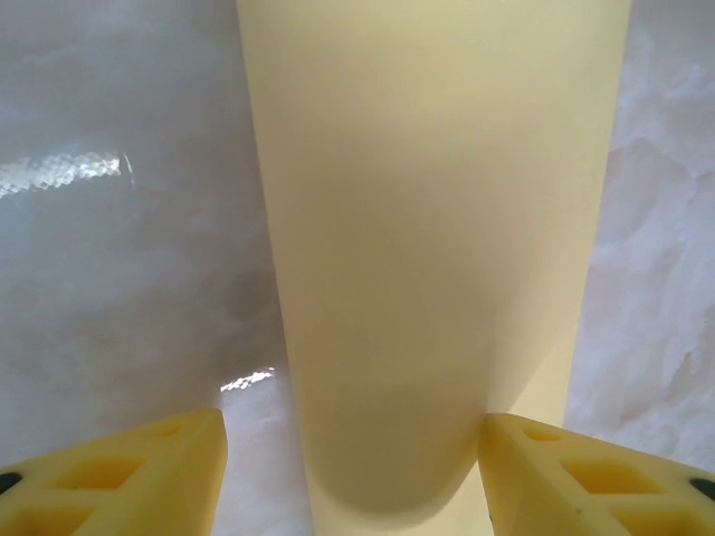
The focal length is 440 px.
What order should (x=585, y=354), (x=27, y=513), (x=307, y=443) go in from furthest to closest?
(x=585, y=354), (x=307, y=443), (x=27, y=513)

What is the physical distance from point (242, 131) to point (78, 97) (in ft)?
0.093

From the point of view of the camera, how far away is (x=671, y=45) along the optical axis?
113mm

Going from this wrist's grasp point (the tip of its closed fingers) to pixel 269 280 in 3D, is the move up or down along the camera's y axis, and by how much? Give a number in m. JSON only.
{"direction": "up", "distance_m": 0.032}

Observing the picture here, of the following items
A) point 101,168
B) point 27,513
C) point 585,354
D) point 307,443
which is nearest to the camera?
point 27,513

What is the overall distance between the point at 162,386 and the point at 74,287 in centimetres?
2.8

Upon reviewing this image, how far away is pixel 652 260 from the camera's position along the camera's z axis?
0.135 metres

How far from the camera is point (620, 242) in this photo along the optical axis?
128 millimetres

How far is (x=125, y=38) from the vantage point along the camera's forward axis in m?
0.075

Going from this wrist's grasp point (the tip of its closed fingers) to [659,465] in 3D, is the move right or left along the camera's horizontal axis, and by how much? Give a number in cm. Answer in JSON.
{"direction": "right", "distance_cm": 4.7}

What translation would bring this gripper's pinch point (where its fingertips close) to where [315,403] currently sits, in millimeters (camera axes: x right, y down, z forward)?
(-9, -2, 13)

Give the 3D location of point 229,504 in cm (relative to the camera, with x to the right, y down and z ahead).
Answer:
(-3.1, 5.9, 11.1)

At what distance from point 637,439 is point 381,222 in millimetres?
140

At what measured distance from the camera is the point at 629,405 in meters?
0.153

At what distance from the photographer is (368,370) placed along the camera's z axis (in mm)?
104

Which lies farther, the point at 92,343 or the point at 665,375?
the point at 665,375

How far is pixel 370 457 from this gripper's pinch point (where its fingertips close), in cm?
2.4

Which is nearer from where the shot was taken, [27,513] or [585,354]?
[27,513]

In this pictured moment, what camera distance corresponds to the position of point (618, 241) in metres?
0.128

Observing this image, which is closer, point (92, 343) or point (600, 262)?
point (92, 343)

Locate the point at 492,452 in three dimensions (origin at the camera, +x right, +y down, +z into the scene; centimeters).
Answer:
(2.8, 3.6, 8.6)

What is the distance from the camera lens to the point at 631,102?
11.4 cm

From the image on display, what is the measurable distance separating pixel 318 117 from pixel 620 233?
3.78 inches

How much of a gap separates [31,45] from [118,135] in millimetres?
18

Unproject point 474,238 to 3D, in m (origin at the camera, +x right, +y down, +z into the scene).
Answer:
(0.027, -0.007, 0.096)

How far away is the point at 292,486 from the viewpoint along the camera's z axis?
0.115 metres

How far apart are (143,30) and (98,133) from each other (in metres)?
0.020
